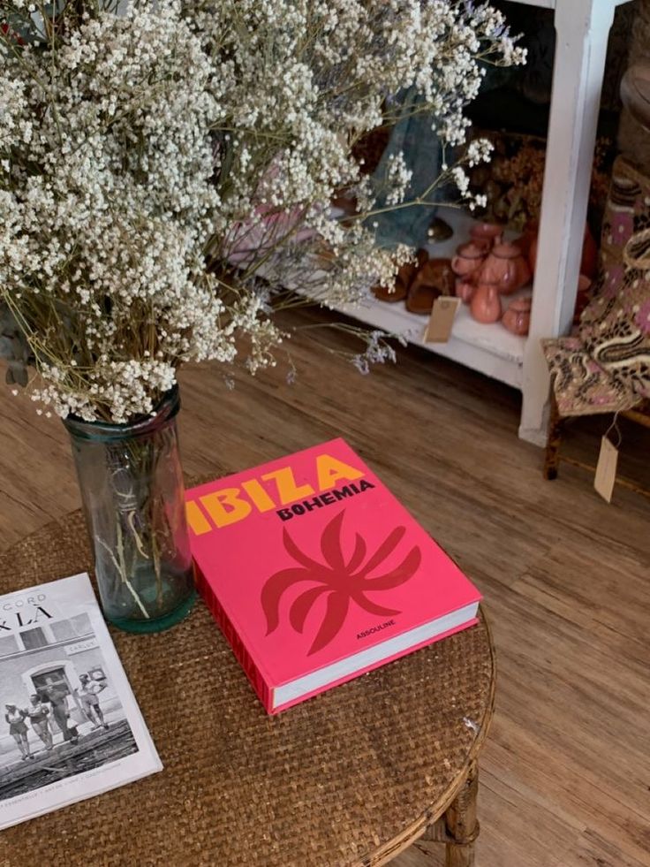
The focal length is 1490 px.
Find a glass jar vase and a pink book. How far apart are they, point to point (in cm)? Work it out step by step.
Glass jar vase: pixel (136, 517), depth ≈ 159.0 cm
Pink book: pixel (319, 572), depth ≈ 168.0 cm
Offset in the image plane ≈ 20.5 cm
Depth offset = 168.0 - 159.0 = 9.0 cm
Straight-line distance = √(offset in the image plane² + depth offset²) = √(20.5² + 9.0²) = 22.4 cm
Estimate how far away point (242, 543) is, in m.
1.72
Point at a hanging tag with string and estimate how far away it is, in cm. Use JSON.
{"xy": [608, 462], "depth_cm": 231.9}
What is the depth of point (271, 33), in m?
1.39
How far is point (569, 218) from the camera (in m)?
2.25
